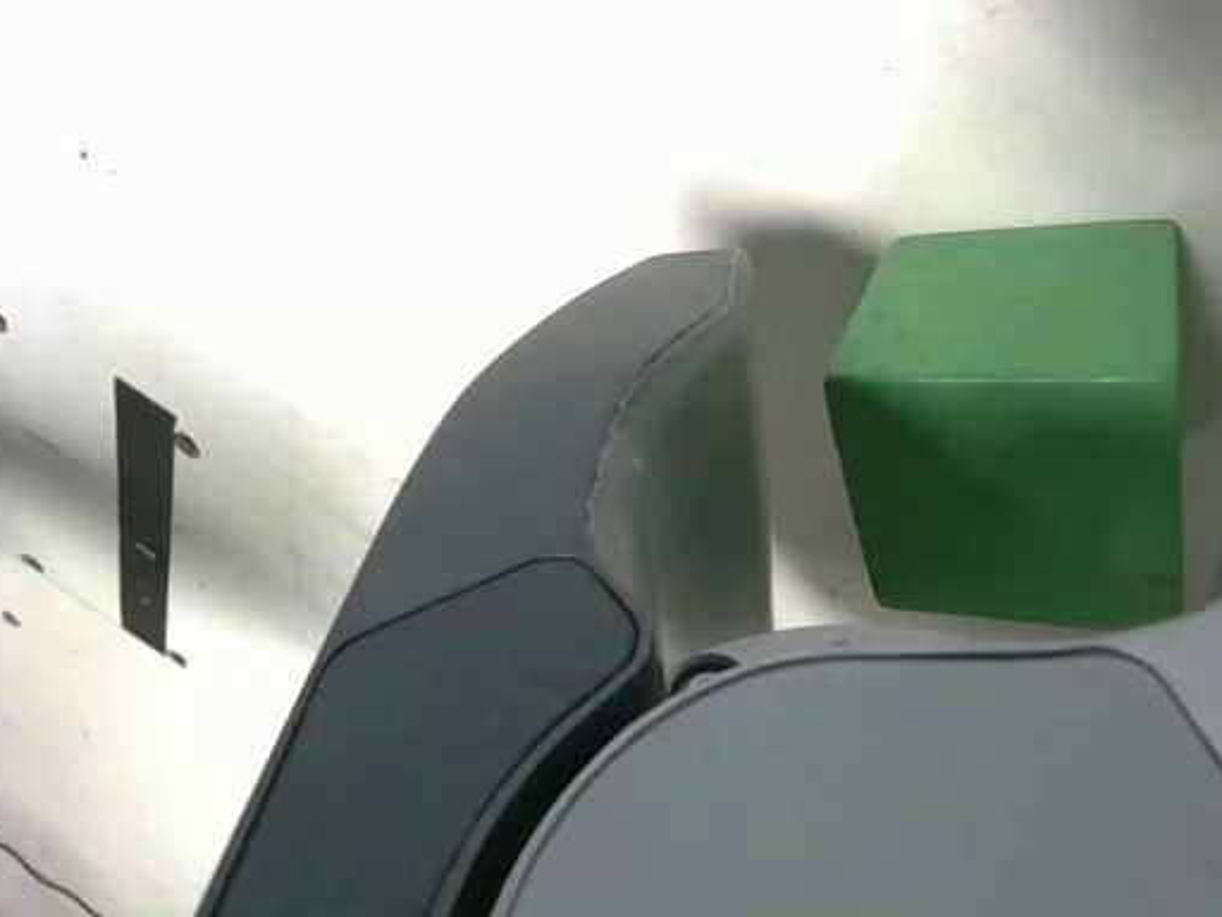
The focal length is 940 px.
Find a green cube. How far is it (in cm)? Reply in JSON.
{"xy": [1003, 366], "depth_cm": 10.9}
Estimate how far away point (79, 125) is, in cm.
20.0
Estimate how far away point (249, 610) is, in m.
0.298
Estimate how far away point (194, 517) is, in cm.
27.7
